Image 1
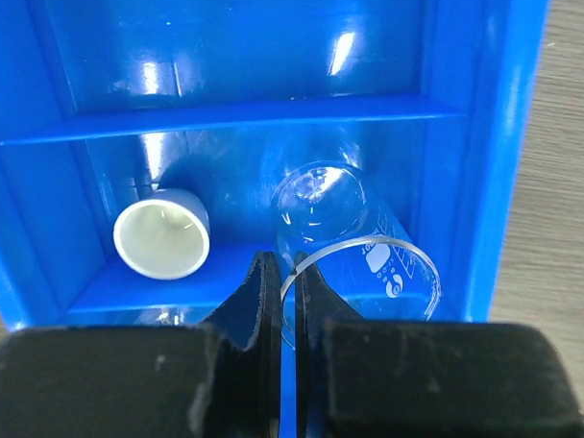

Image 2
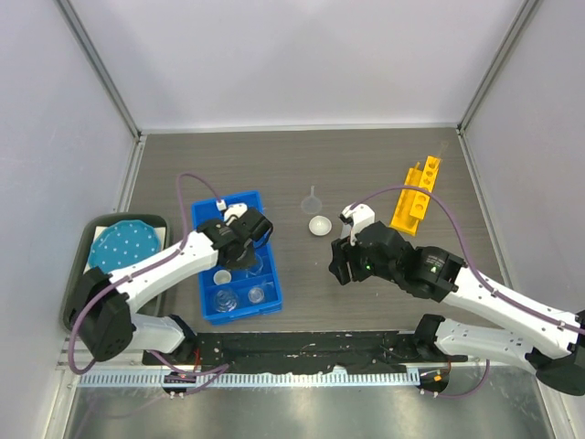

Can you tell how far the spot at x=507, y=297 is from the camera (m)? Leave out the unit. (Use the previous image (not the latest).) 0.252
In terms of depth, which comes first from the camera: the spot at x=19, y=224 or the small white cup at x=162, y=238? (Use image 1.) spot at x=19, y=224
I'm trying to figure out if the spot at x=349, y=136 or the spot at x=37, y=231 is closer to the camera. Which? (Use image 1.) spot at x=37, y=231
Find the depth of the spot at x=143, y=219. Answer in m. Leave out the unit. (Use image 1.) 0.187
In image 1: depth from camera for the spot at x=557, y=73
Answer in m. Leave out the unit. 0.193
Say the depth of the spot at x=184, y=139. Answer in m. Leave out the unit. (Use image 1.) 0.204
